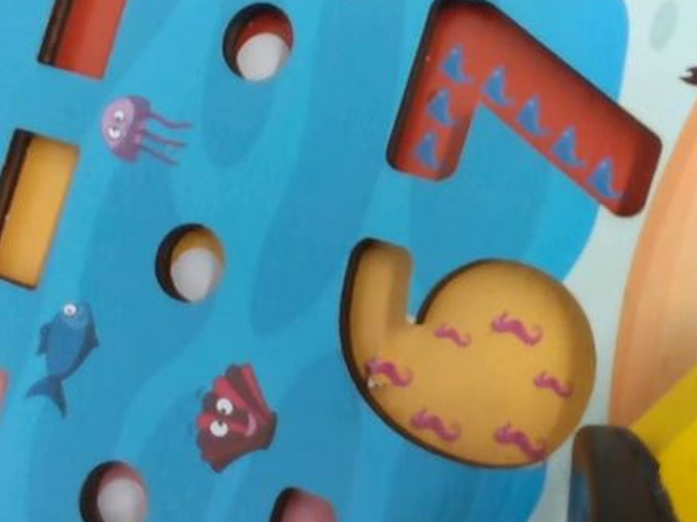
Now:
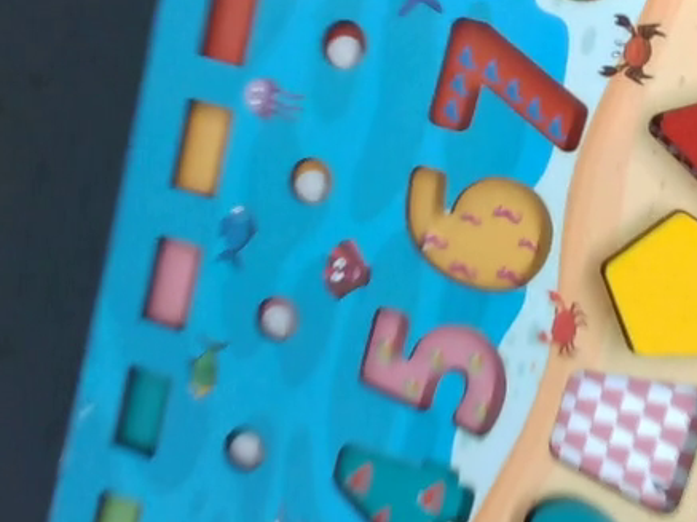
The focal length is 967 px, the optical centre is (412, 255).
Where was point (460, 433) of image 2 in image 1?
out of view
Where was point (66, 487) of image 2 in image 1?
out of view
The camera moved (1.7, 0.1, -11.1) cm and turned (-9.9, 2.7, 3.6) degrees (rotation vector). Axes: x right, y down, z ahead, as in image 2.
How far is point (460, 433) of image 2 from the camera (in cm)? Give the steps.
In image 1: out of view, so can't triangulate
Depth ≈ 24.3 cm
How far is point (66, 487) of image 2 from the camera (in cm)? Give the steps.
In image 1: out of view, so can't triangulate
Depth ≈ 27.7 cm
